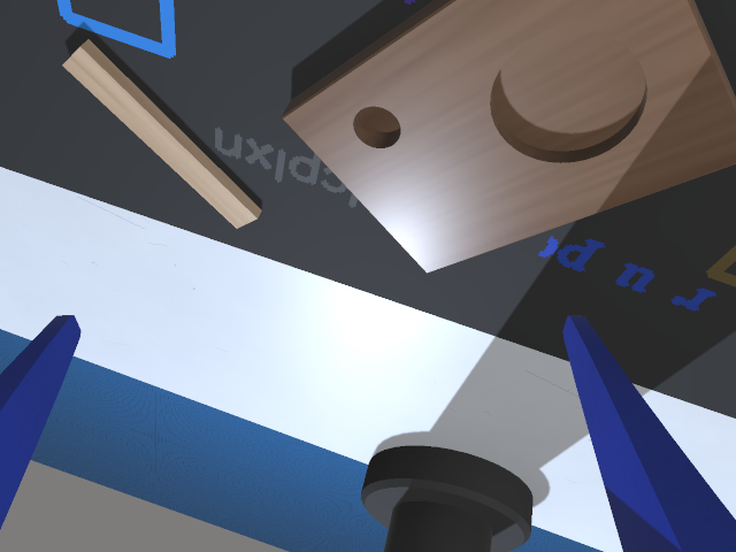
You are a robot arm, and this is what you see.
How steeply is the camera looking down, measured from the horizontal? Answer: 39°
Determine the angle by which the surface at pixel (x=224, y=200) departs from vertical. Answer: 90°
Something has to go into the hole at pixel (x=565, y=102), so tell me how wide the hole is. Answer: 3.3 cm
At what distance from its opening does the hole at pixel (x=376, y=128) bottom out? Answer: 0.7 cm
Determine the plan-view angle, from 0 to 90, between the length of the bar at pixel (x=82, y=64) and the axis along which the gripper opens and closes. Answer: 52°
